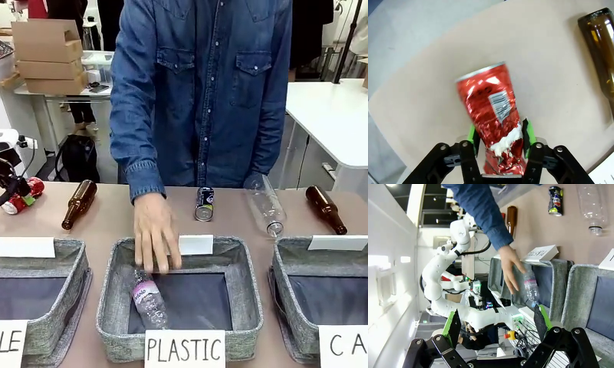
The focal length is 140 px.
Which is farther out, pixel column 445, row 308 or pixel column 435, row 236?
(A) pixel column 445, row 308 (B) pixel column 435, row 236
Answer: (B)
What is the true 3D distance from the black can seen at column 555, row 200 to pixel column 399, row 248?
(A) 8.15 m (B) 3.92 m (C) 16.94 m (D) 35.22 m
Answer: (B)
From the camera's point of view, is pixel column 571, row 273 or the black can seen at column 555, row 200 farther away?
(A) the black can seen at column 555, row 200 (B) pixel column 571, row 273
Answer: (A)
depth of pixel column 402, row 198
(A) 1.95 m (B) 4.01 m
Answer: (B)
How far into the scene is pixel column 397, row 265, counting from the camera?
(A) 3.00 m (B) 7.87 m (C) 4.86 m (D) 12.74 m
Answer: (A)
